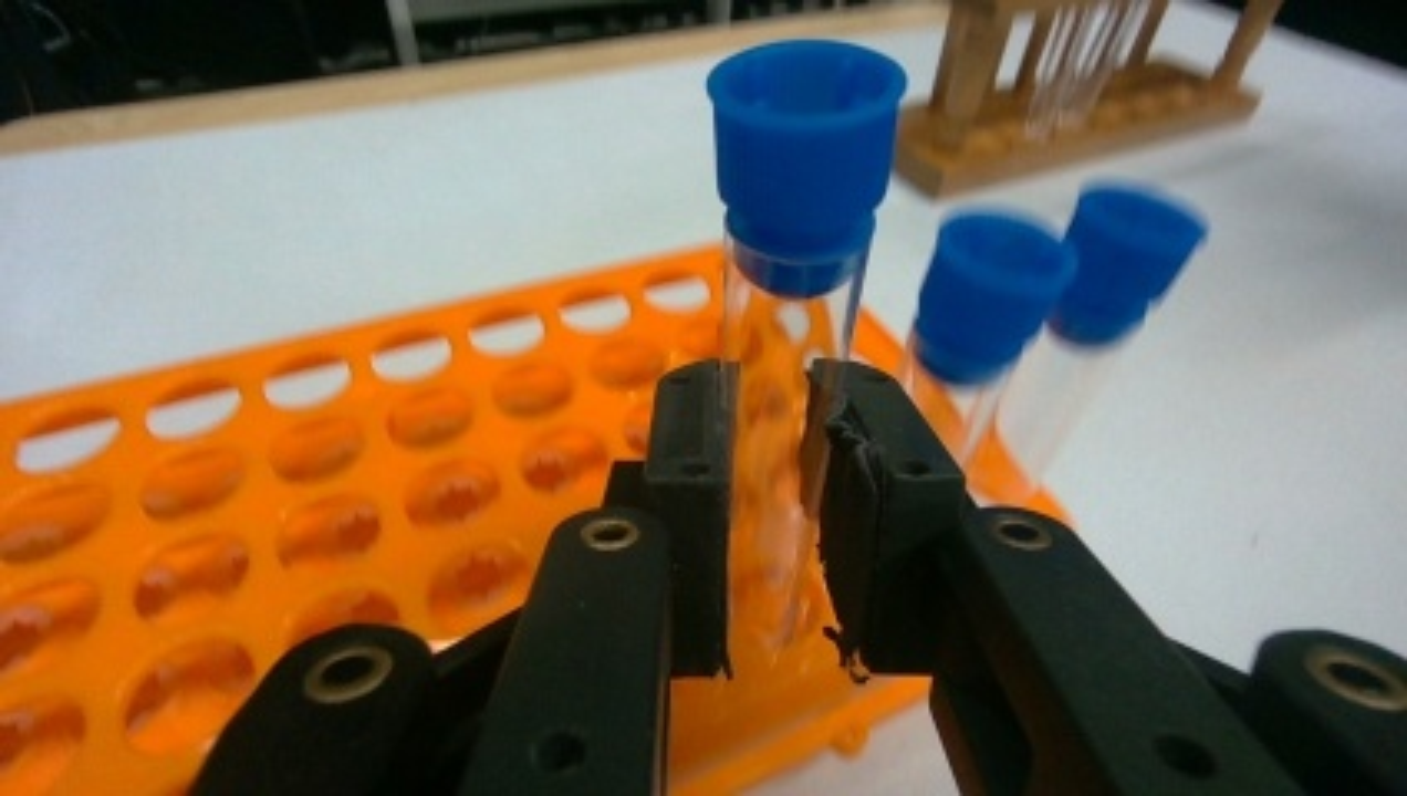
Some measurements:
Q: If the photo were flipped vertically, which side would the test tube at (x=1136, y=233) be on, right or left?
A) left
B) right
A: B) right
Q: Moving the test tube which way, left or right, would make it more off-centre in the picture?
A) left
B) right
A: B) right
